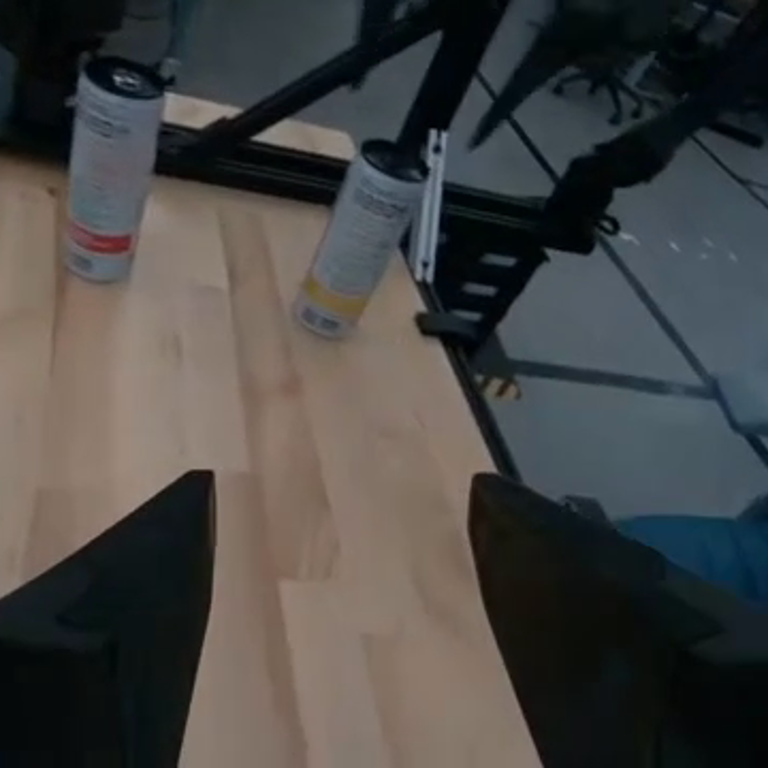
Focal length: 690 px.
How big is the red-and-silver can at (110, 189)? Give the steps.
True size ≈ 16.0 cm
Edges: (101, 281), (124, 60)
Size in pixels = √((124 - 101)² + (281 - 60)²) = 222 px
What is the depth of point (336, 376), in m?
0.558
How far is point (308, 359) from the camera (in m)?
0.562
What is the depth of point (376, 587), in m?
0.435
